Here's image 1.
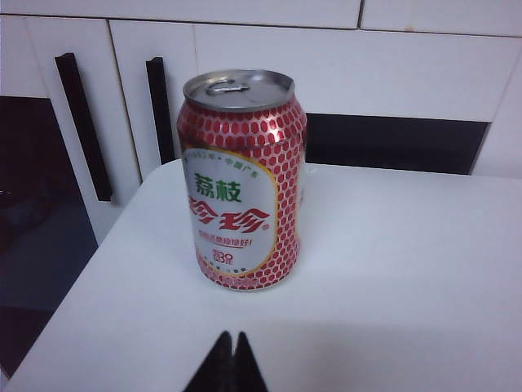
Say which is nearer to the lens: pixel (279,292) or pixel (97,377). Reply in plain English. Looks like pixel (97,377).
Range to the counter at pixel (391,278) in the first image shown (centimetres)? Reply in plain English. Depth: 24.7 centimetres.
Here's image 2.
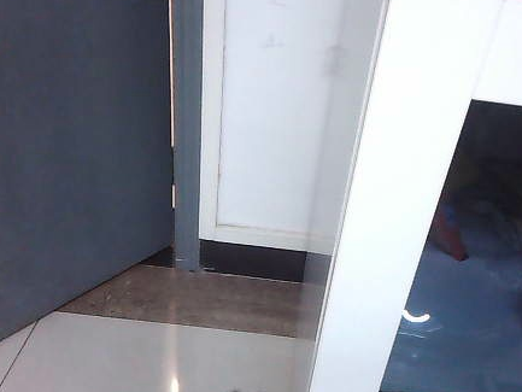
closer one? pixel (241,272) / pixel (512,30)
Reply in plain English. Pixel (512,30) is closer to the camera.
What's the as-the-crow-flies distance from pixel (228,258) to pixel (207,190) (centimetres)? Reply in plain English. roughly 22.8 centimetres
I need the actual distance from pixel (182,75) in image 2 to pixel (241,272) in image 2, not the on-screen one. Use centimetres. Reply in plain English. Close to 58.2 centimetres.
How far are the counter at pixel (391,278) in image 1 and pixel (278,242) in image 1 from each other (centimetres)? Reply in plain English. It's about 8.8 centimetres.
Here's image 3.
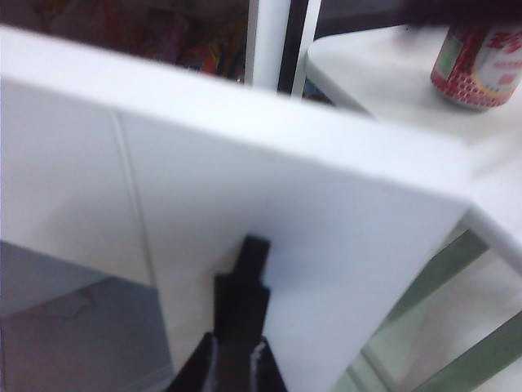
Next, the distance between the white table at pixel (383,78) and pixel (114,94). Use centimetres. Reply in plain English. My estimate is 32.6 centimetres.
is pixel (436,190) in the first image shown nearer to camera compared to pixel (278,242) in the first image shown No.
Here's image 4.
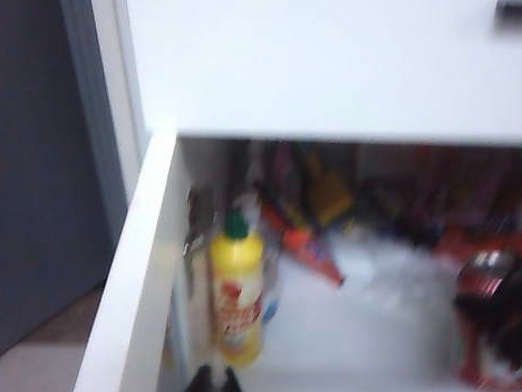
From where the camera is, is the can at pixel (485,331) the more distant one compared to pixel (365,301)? No.
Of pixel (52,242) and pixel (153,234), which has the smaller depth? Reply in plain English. That's pixel (153,234).
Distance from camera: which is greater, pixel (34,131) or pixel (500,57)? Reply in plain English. Pixel (34,131) is further away.
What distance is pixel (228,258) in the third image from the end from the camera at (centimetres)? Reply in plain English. 152.8 centimetres or so.
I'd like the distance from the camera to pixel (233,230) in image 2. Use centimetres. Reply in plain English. It's about 146.3 centimetres away.
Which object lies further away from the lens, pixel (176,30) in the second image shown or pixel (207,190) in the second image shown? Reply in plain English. Pixel (207,190) in the second image shown lies farther out.
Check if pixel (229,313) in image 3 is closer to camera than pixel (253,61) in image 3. Yes.
